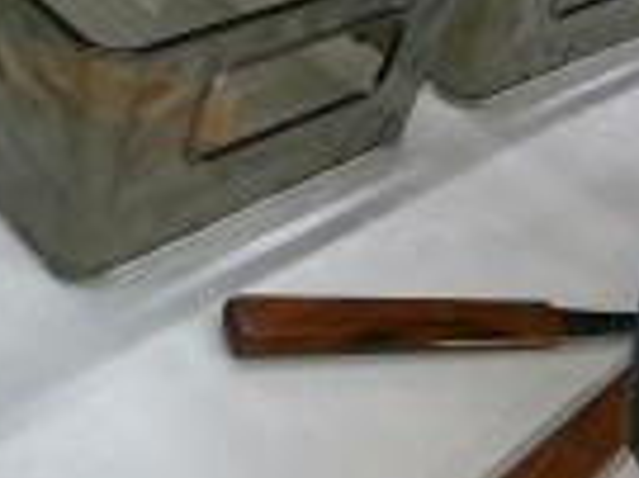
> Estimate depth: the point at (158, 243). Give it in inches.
approx. 11.6 inches
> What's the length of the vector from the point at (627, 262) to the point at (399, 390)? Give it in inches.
approx. 4.3 inches
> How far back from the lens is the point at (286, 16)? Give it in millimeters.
approx. 266 millimeters
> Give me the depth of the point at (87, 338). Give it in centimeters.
approx. 26.7 centimeters
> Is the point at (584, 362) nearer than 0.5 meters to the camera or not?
yes
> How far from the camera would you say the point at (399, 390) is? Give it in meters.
approx. 0.283 meters
